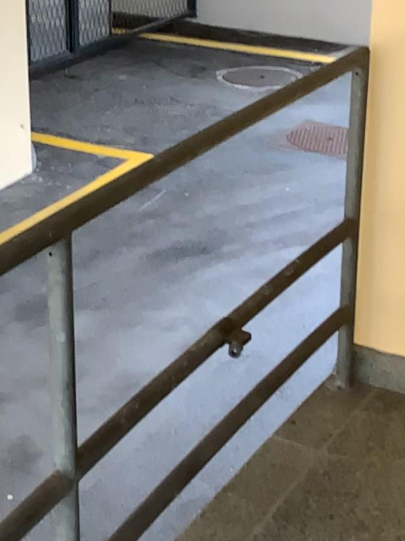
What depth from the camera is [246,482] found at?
8.92ft

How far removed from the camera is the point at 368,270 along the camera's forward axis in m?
3.11

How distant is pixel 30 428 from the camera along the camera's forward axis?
181 inches

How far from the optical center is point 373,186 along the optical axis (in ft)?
9.79

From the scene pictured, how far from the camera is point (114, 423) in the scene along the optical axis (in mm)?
2018
